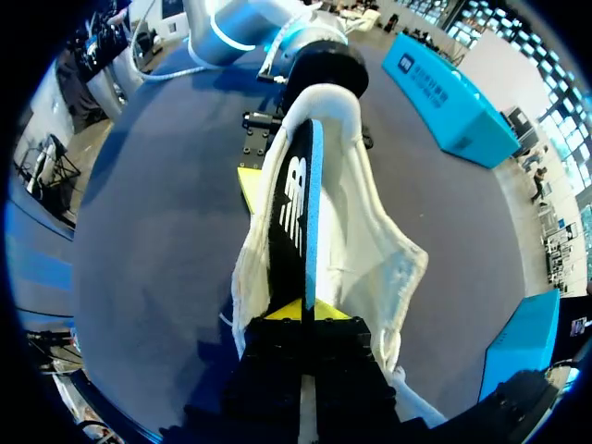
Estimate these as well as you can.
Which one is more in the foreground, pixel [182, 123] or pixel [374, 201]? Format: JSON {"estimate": "pixel [374, 201]"}
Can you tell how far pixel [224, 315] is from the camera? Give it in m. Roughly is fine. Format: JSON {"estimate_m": 0.15}
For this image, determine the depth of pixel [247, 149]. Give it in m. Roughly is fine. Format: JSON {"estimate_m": 0.15}
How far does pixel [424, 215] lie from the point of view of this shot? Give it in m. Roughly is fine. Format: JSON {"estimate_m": 0.23}
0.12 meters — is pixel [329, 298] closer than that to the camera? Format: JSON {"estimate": false}
